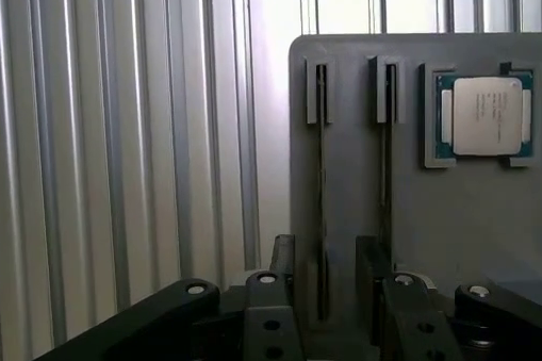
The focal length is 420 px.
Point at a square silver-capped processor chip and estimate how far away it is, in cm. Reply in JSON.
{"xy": [488, 102], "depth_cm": 22.4}
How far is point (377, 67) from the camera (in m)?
0.215
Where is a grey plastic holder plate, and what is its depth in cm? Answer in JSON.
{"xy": [480, 218], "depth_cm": 24.0}
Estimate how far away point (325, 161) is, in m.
0.239
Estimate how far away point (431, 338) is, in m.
0.078
